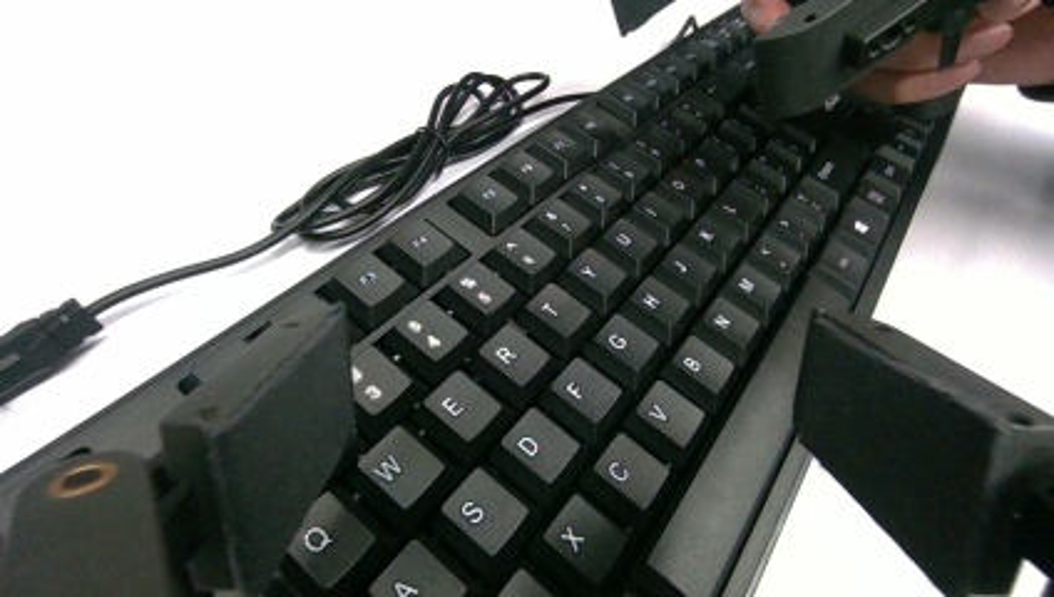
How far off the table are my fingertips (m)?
0.041 m
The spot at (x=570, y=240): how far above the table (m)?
0.020 m
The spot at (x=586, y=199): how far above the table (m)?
0.020 m
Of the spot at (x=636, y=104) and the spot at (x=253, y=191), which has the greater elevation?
the spot at (x=636, y=104)
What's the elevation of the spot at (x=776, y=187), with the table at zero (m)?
0.017 m
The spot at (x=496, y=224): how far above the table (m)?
0.019 m
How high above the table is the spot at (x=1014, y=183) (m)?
0.000 m
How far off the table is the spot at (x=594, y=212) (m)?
0.018 m
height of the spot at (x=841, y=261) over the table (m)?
0.016 m
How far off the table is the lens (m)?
0.131 m
